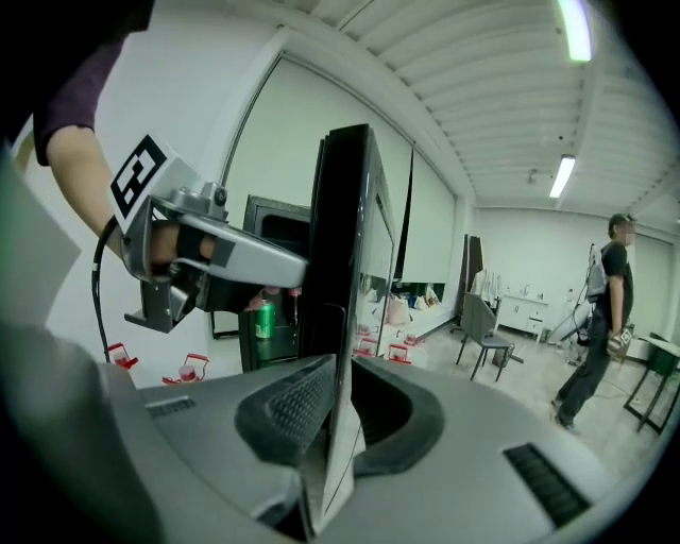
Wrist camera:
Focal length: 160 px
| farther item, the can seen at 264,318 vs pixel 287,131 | pixel 287,131 |
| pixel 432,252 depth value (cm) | 241 |
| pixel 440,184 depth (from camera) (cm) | 236 |
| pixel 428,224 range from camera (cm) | 220 |
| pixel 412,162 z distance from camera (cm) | 178 |
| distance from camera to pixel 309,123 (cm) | 93 |
